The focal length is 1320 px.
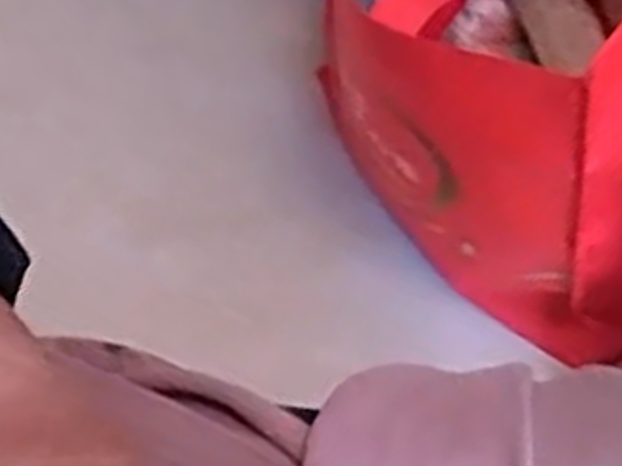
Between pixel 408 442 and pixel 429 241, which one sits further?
pixel 429 241

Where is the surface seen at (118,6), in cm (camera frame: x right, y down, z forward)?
(-14.5, -17.1, 100.2)

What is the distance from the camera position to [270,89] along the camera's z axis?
92.4 cm

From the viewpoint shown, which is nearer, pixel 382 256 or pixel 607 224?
pixel 607 224

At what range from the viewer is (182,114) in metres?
0.93

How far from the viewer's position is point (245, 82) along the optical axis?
3.058ft

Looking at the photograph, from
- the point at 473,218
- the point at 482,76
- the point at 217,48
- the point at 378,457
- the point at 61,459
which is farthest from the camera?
the point at 217,48

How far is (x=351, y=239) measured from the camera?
0.84m

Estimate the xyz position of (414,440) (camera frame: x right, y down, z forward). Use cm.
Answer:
(2.2, 4.4, 28.3)

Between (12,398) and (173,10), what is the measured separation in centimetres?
79.7

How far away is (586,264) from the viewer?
66.8cm

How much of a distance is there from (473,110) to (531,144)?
31 mm

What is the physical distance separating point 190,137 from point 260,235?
0.326ft

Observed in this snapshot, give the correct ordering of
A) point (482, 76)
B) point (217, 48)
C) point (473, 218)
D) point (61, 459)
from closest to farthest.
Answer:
point (61, 459) → point (482, 76) → point (473, 218) → point (217, 48)

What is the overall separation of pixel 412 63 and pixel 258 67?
1.175ft

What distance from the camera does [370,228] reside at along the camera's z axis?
2.756ft

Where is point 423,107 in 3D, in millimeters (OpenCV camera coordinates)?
(53, -59, 619)

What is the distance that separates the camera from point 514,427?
10.84 inches

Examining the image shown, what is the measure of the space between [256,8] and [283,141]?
0.14 m

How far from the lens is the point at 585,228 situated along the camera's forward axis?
63.3 centimetres

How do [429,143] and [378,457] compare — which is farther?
[429,143]

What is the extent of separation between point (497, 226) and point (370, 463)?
420 millimetres

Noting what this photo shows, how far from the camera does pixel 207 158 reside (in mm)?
905
